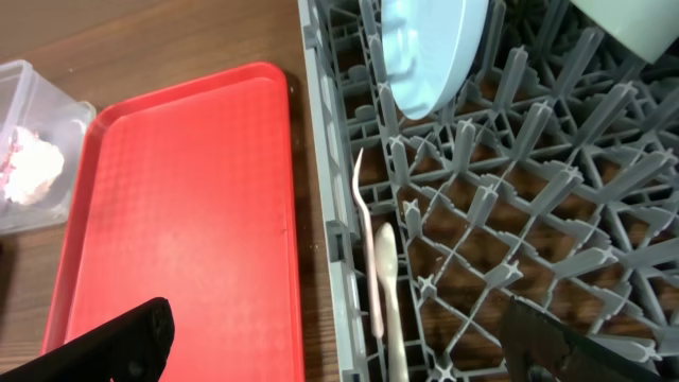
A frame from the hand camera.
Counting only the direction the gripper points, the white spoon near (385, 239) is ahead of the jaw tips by 0.176 m.
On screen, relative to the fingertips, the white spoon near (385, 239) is higher.
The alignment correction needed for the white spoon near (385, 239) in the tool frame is 0.040 m to the right and 0.087 m down.
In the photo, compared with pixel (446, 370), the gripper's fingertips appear higher.
